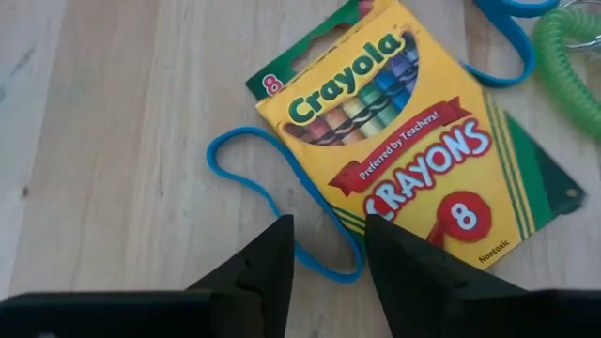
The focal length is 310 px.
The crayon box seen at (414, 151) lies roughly 3.9 cm from the fingertips.
